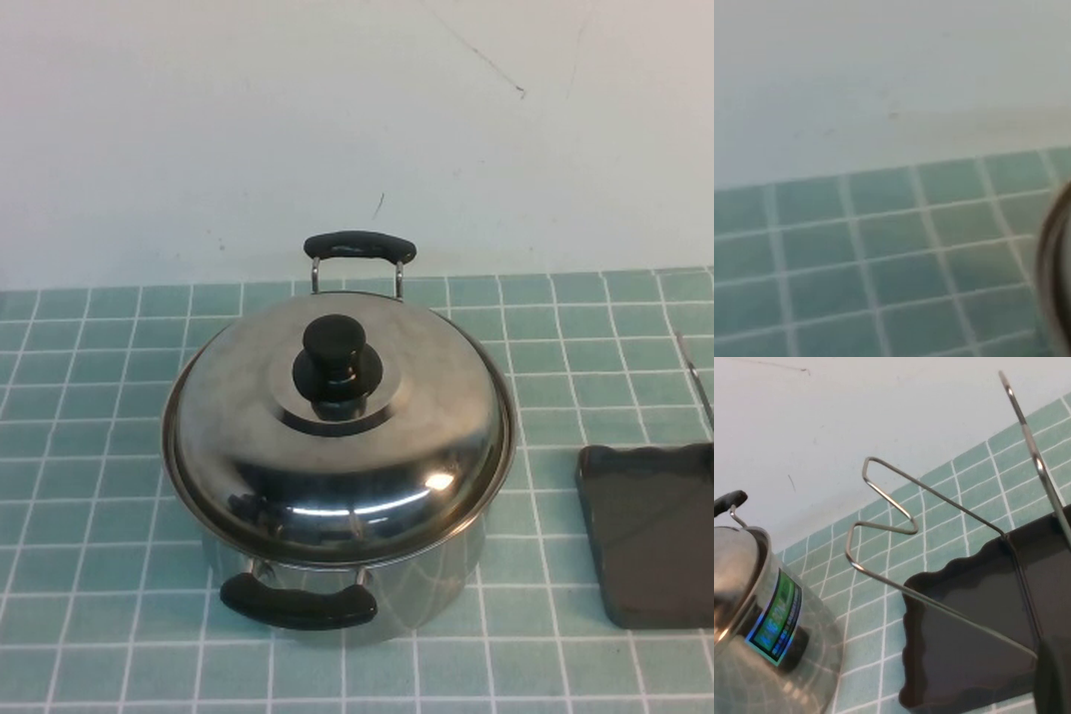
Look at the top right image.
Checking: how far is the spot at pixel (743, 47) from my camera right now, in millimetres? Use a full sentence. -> Looking through the camera, the spot at pixel (743, 47) is about 528 mm away.
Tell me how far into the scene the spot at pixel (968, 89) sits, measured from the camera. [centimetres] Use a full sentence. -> The z-distance from the camera to the spot at pixel (968, 89) is 58.0 cm.
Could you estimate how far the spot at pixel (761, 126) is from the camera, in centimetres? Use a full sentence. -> From the lens, the spot at pixel (761, 126) is about 56.5 cm away.
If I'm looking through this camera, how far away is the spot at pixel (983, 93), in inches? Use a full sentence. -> The distance between the lens and the spot at pixel (983, 93) is 23.0 in.
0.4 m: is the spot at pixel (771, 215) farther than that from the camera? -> Yes.
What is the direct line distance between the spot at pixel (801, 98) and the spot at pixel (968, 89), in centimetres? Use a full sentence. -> The estimated distance from the spot at pixel (968, 89) to the spot at pixel (801, 98) is 10.9 cm.
